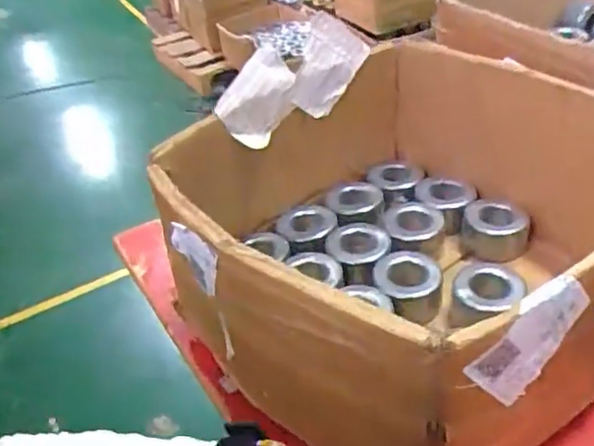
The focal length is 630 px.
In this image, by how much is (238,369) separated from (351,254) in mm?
179

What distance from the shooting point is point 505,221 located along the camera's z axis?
62.8cm

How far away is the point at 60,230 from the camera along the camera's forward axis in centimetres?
274.0

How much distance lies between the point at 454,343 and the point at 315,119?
0.363m

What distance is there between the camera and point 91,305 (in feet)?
6.133

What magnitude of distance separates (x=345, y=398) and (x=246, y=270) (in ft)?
0.331

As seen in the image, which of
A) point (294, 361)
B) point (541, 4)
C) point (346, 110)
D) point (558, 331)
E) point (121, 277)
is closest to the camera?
point (558, 331)

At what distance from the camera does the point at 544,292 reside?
34.8 cm

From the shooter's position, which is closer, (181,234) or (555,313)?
(555,313)

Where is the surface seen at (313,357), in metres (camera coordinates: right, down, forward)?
(0.010, 0.082, 0.390)

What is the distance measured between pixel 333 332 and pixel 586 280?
15.0 cm

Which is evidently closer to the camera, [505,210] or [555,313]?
[555,313]

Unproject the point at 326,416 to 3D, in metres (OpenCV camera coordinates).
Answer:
(0.019, 0.125, 0.411)

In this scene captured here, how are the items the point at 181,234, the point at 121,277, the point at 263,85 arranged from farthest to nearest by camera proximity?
the point at 121,277 > the point at 263,85 > the point at 181,234

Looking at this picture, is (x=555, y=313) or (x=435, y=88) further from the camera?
(x=435, y=88)

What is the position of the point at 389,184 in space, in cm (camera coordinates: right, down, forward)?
(10.2, -4.3, 69.6)

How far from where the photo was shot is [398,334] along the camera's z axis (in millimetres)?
339

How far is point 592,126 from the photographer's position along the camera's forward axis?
583 mm

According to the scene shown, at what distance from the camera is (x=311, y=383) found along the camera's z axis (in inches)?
16.03

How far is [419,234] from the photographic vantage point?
24.34 inches

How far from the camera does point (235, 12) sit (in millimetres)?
2733

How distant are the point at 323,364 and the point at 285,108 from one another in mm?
299

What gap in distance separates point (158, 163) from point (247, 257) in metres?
0.166
